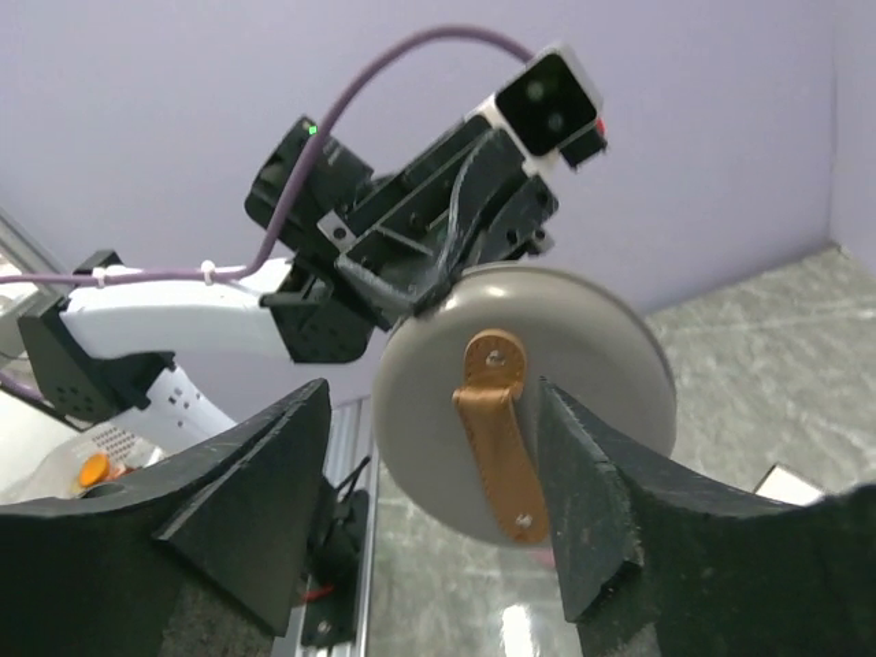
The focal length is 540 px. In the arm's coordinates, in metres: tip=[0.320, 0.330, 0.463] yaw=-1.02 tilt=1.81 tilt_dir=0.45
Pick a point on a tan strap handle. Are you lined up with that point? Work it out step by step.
Tan strap handle: pixel (503, 441)
Where the gripper would land if lowered vertically: (509, 531)
Gap right in the picture: about 0.010 m
Gap up in the picture: about 0.008 m
Picture right, in the arm's axes = (cos(yaw), sin(yaw)) = (cos(-1.02), sin(-1.02)) = (0.523, -0.852)
Picture up, in the arm's axes = (-sin(yaw), cos(yaw)) = (0.852, 0.523)
Move = gap right * picture right + gap up * picture up = 0.010 * (0.523, -0.852) + 0.008 * (0.852, 0.523) = (0.012, -0.004) m
Target = tip + move = (0.320, 0.330) + (0.012, -0.004) = (0.332, 0.326) m
Distance to move = sqrt(0.012^2 + (-0.004)^2) = 0.013 m
Lined up (within 0.02 m)? 0.013 < 0.02, so yes
